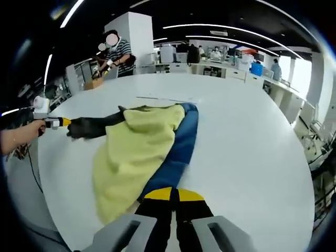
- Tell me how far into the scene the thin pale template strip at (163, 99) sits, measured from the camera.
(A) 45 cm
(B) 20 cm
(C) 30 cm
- A
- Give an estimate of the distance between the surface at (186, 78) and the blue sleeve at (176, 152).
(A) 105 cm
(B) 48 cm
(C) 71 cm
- C
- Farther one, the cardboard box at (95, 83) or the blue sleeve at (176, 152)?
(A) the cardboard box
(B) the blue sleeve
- A
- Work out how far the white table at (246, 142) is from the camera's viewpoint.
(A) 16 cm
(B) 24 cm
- B
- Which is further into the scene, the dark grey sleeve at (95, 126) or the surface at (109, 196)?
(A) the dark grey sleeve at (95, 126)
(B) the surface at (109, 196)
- A
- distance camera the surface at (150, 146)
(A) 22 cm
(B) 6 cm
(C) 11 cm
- A
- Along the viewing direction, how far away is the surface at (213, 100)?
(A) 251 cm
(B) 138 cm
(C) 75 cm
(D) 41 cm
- D
